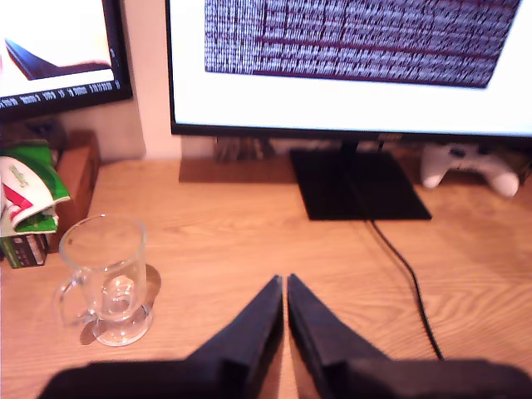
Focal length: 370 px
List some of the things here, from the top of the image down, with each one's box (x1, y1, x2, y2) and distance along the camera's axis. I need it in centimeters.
1. black computer monitor: [0, 0, 132, 121]; 40.5 cm
2. black computer monitor: [166, 0, 532, 145]; 44.6 cm
3. brown wooden box: [50, 131, 100, 252]; 47.5 cm
4. white game controller: [421, 144, 519, 197]; 61.1 cm
5. green and white packet: [0, 144, 70, 237]; 39.8 cm
6. clear glass mug: [55, 214, 152, 346]; 33.8 cm
7. green box: [0, 234, 48, 268]; 39.5 cm

